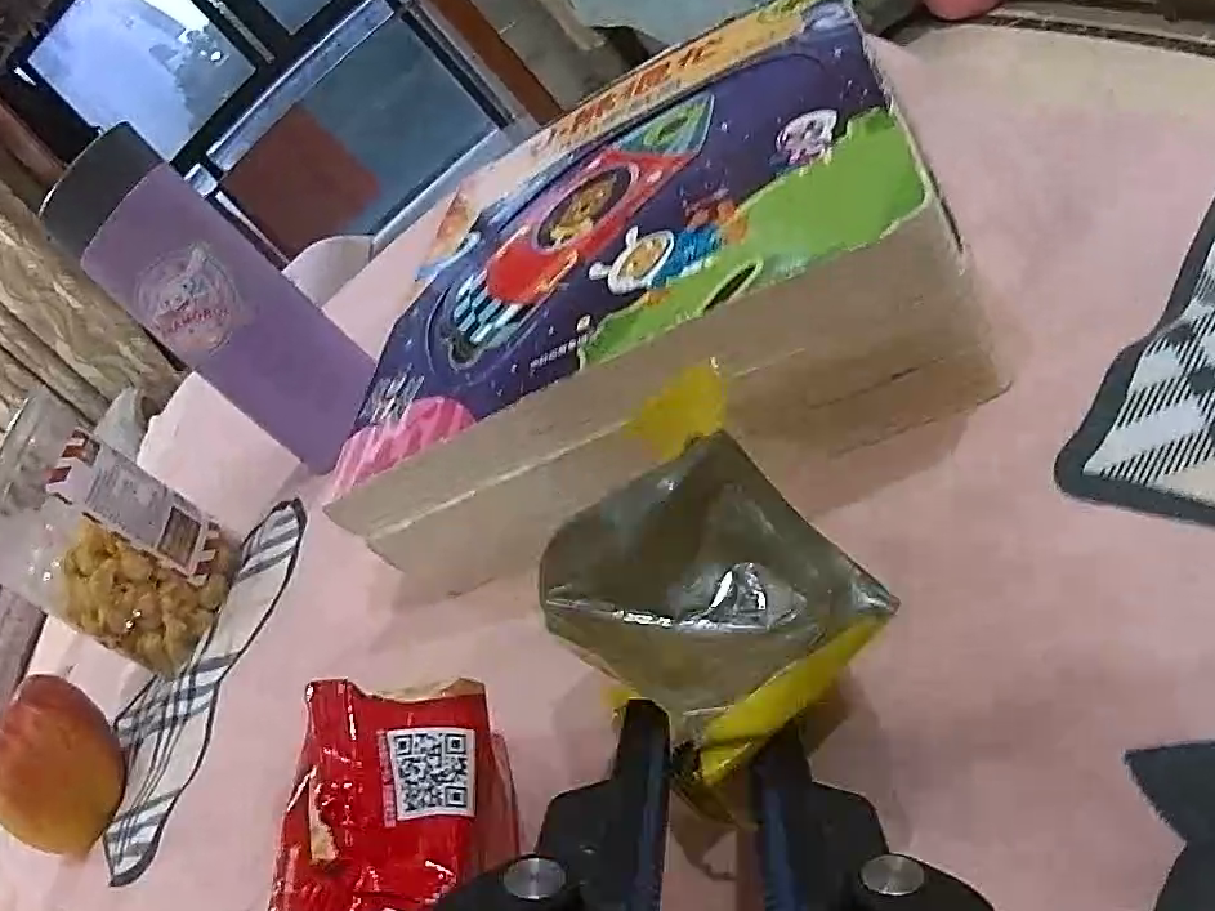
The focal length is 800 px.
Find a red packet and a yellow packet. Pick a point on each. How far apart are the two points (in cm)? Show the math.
Red packet: pixel (389, 809), depth ≈ 12.0 cm
Yellow packet: pixel (719, 589), depth ≈ 11.2 cm
Gap in the image plane ≈ 6.7 cm
Depth gap = 12.0 - 11.2 = 0.8 cm
Straight-line distance = √(gap in the image plane² + depth gap²) = √(6.7² + 0.8²) = 6.7 cm
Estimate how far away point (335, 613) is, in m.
0.260
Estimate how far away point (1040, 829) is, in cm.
10.0
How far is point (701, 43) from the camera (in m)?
0.252
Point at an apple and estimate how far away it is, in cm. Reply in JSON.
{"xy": [53, 767], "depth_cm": 27.0}
